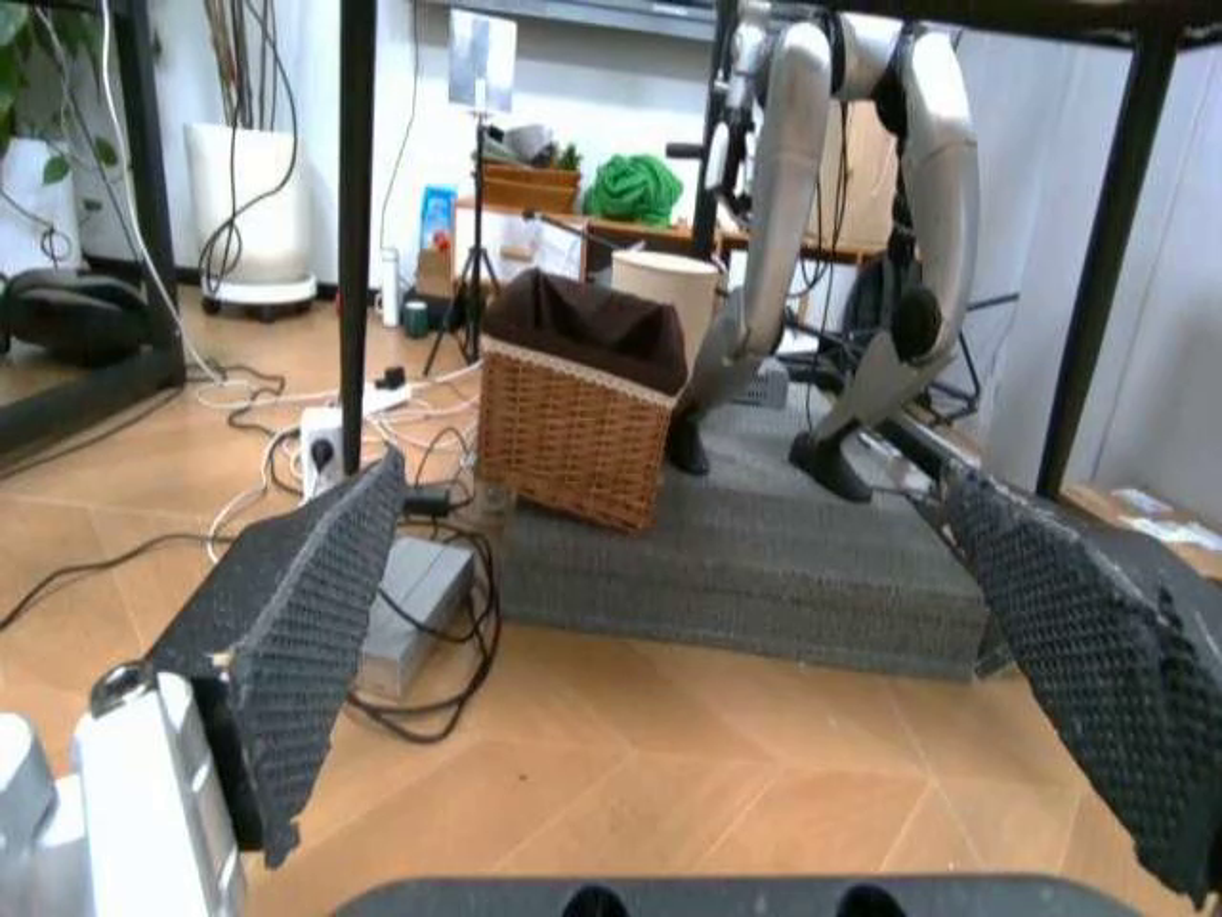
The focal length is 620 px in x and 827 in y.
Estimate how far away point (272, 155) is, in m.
2.146
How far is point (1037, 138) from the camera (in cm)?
169.3
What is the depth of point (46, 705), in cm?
75.0
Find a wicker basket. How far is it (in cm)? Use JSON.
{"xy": [569, 430], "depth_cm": 96.6}
